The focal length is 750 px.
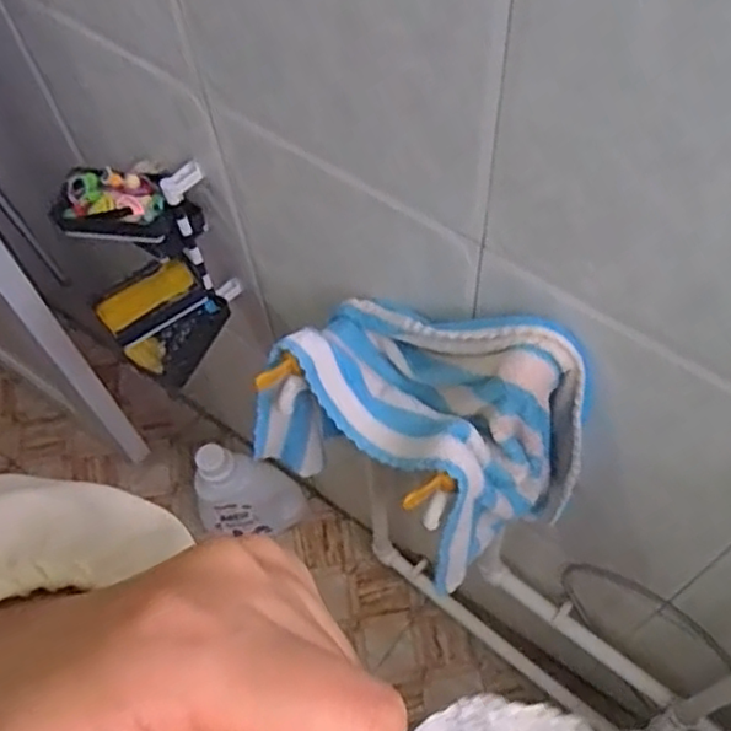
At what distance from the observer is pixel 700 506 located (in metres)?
0.642

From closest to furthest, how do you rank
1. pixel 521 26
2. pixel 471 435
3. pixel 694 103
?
pixel 694 103, pixel 521 26, pixel 471 435

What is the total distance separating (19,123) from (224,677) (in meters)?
1.163

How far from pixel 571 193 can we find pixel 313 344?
267mm

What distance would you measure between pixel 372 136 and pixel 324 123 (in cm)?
4.7

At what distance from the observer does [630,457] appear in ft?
2.178

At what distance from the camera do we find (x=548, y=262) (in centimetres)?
54.6

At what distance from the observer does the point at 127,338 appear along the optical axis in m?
0.850

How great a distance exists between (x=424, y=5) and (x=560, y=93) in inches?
3.79

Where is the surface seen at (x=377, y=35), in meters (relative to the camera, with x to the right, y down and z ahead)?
(0.010, -0.210, 0.500)

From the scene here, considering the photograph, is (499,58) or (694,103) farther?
(499,58)

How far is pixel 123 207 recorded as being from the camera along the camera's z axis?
0.785 metres

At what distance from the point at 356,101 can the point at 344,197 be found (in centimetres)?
11.5

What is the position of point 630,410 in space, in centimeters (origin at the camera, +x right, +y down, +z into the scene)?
(22.7, 3.9, 61.8)

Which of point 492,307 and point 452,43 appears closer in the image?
point 452,43

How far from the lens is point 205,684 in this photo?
0.415 feet

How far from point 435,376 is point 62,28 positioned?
0.546 meters

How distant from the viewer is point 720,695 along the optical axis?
2.492 ft

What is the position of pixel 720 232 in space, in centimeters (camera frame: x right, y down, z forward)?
(21.0, -7.8, 43.1)

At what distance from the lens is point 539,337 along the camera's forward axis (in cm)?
57.2

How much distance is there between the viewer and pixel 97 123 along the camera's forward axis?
0.967 metres

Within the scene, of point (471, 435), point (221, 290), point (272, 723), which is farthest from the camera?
point (221, 290)
